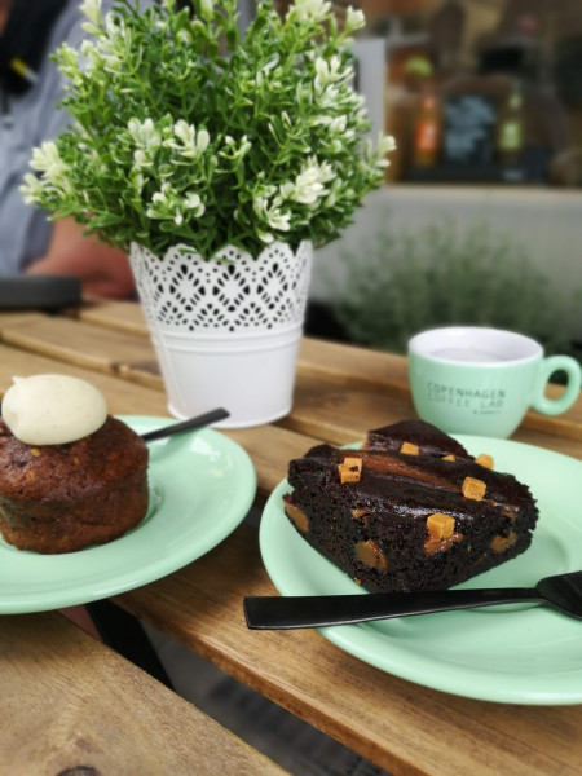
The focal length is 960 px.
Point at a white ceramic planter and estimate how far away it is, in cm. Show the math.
Position in the image: (226, 327)
Opposite edges: (190, 248), (260, 423)
Apparent size = √((260 − 190)² + (423 − 248)²) = 188 px
True size ≈ 12.5 cm
Depth = focal length × true size ÷ apparent size = 960 × 12.5 ÷ 188 = 63.8 cm
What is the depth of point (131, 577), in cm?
47.0
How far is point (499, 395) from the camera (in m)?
0.596
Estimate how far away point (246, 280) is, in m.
0.618
